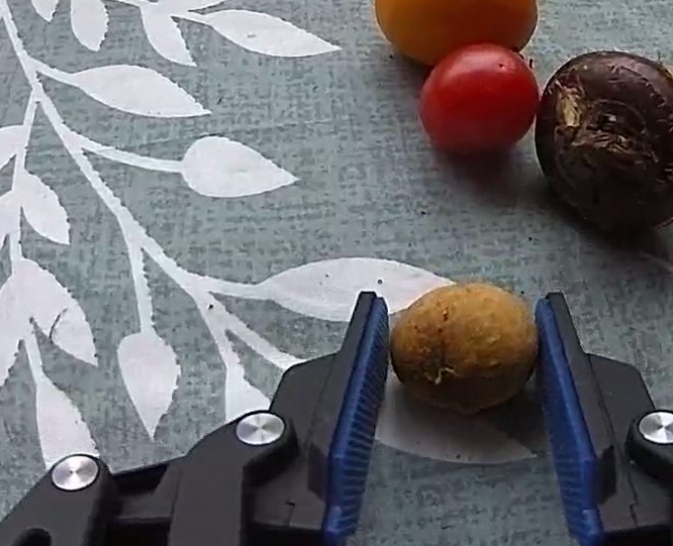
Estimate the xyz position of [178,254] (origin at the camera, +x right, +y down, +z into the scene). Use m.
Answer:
(-0.037, -0.003, 0.141)

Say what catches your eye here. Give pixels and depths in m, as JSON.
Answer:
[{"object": "red tomato", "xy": [478, 99], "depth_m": 0.136}, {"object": "dark brown round fruit", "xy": [619, 142], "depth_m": 0.119}, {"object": "yellow-brown fruit", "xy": [463, 348], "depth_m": 0.109}, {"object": "mandarin", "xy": [456, 0], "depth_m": 0.145}]

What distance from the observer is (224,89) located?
0.164 m

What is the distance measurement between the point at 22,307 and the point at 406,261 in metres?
0.092

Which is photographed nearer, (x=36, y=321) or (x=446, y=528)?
(x=446, y=528)

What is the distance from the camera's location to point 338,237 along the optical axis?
14.3 cm

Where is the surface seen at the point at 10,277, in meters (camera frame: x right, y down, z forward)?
(-0.081, 0.004, 0.139)

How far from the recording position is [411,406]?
0.124 m

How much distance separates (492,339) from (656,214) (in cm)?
5.2

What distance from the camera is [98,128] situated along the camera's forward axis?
0.159 metres

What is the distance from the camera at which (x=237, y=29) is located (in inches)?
6.92

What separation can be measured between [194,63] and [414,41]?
64mm

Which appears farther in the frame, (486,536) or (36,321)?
(36,321)

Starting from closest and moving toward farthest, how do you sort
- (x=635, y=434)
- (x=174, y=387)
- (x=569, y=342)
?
1. (x=635, y=434)
2. (x=569, y=342)
3. (x=174, y=387)

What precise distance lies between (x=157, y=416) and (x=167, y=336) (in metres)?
0.018

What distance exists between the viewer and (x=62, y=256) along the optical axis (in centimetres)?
14.1

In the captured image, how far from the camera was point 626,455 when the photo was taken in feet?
0.253

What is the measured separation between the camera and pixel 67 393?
126mm
